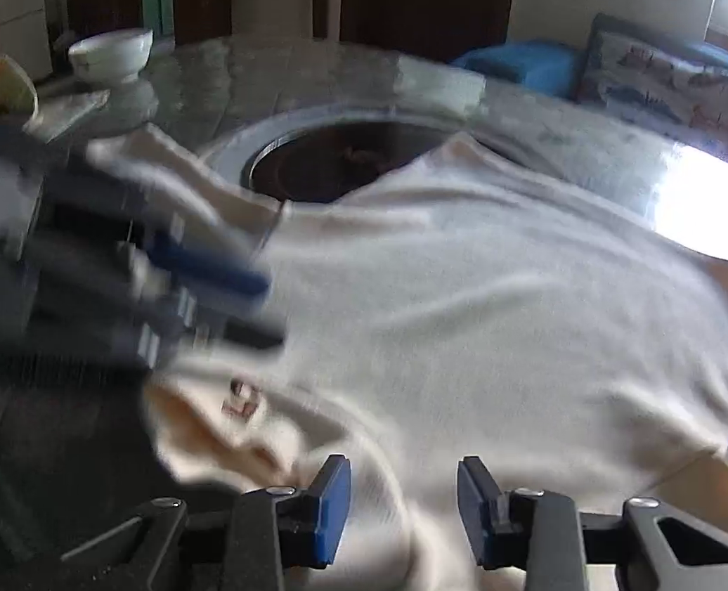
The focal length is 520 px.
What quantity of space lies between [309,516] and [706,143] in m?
1.835

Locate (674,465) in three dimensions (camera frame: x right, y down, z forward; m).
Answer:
(0.131, 0.070, 0.184)

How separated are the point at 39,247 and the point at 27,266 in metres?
0.011

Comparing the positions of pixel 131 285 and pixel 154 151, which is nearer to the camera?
pixel 131 285

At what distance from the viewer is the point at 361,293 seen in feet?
0.910

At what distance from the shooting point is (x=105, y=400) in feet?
0.723

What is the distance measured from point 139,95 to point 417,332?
536 millimetres

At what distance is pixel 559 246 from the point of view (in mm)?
326

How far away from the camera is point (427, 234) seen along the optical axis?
0.332 metres

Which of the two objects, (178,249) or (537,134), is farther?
(537,134)

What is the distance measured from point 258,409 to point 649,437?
16.8 centimetres

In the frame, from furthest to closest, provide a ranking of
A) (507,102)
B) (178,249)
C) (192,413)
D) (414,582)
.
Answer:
(507,102)
(178,249)
(192,413)
(414,582)

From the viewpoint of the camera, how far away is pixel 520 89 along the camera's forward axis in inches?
25.28

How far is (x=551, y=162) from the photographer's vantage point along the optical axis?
451mm

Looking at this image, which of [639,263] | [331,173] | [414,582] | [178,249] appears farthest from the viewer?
[331,173]

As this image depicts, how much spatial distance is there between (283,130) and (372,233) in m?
0.215

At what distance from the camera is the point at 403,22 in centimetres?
238.0

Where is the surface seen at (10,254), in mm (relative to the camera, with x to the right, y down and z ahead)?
(-112, -15, 138)

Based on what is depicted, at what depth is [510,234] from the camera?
13.24 inches

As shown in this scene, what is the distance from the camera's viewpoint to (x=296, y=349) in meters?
0.238

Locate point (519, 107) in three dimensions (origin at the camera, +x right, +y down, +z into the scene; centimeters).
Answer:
(18.2, -22.8, 57.9)

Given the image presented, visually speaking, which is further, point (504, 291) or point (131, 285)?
point (504, 291)

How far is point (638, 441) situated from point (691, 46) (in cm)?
189.9
